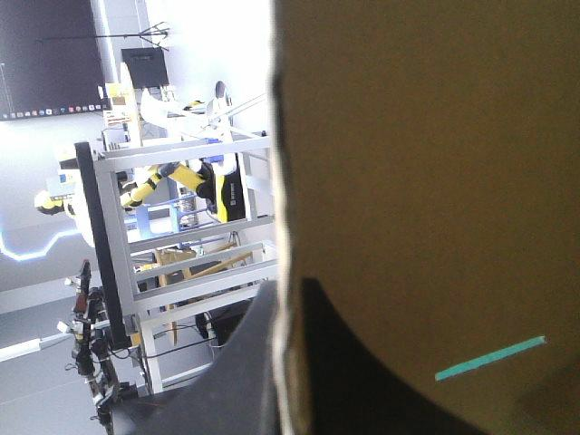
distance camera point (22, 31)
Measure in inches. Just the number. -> 168.4
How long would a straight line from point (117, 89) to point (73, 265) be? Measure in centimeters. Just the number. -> 238.1
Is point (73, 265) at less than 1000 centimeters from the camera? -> yep
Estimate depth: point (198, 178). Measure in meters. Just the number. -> 3.168
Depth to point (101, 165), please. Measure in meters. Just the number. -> 1.512
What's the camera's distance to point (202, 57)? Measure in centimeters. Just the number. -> 305.2
